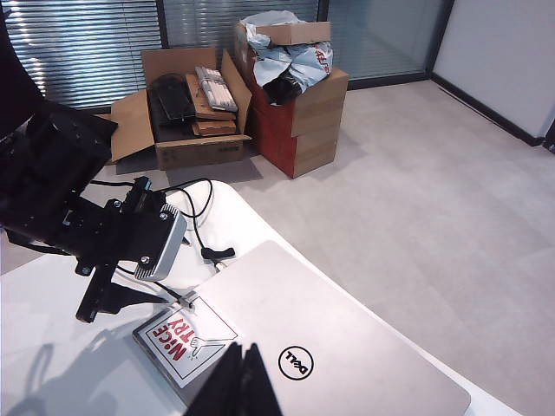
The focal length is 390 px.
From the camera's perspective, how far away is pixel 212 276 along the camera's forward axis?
0.532 m

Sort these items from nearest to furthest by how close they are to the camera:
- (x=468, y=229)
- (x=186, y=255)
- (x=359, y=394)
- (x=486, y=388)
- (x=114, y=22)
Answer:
(x=359, y=394) < (x=186, y=255) < (x=486, y=388) < (x=468, y=229) < (x=114, y=22)

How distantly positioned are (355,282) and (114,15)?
1.691m

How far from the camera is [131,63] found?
209.3cm

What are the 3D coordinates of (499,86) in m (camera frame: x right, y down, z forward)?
(1.288, -0.714, 2.349)

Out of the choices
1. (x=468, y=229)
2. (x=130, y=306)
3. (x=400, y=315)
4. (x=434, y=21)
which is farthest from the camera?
(x=434, y=21)

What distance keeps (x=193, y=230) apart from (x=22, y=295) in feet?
0.778

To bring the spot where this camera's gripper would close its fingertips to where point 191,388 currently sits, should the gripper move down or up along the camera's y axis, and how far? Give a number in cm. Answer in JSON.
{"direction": "down", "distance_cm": 15.6}

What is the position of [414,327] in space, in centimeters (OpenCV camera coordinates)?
(43.2, 39.4, 129.2)

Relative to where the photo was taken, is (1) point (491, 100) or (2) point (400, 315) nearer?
(2) point (400, 315)

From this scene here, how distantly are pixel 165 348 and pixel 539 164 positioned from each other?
2.240 metres

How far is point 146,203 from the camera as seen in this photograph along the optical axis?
443mm

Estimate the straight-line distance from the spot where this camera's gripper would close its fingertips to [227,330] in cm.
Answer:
39.8

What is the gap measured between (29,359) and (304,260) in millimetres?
361

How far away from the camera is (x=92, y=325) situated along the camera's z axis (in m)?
0.486

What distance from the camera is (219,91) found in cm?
199.4

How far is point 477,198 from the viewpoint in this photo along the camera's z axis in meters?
1.824

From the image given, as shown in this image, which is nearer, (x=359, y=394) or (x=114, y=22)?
(x=359, y=394)

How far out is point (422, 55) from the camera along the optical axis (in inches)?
107.75

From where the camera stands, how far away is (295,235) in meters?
1.580

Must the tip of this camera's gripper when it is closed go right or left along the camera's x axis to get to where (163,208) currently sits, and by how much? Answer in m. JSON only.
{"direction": "left", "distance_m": 0.113}

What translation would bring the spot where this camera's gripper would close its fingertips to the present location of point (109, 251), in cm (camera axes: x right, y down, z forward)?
(-17.1, 1.0, 31.6)

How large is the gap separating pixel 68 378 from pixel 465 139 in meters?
2.268

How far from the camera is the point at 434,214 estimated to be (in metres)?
1.727

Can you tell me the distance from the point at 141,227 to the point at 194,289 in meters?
0.158

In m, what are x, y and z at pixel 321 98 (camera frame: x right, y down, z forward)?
(0.163, -0.458, 1.666)

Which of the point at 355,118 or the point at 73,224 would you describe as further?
the point at 355,118
